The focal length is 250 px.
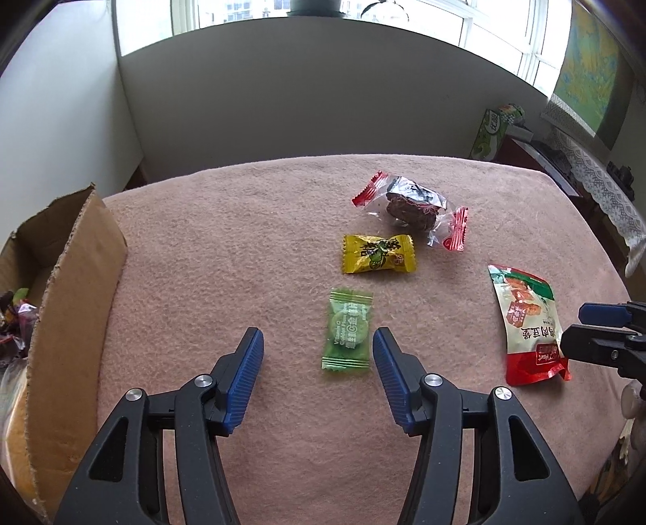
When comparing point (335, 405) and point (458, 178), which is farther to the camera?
point (458, 178)

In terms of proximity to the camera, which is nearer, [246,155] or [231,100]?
[231,100]

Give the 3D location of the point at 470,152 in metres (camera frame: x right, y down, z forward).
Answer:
(0.588, -0.447, 0.751)

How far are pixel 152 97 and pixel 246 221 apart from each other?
58.2 centimetres

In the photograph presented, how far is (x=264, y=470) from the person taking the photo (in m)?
0.086

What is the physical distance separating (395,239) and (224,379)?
0.437 feet

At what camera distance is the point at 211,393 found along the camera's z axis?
7.2 centimetres

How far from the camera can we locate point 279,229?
0.177 metres

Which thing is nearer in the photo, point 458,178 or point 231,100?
point 458,178

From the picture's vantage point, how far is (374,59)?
1.530ft

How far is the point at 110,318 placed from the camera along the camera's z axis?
12.6cm

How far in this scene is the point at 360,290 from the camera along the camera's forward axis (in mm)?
150

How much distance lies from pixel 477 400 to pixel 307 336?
92 mm

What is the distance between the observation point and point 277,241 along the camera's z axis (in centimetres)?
17.0

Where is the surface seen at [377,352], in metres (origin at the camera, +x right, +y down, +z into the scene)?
(0.027, 0.039, 0.109)

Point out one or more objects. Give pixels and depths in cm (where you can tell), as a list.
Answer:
- clear red-ended wrapper (413,204)
- green carton (498,128): 58.1 cm
- yellow candy (377,253): 15.7 cm
- open cardboard box (76,283)
- green candy (348,329): 13.0 cm

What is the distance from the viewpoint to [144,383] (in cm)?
10.5

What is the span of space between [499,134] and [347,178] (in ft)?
2.605
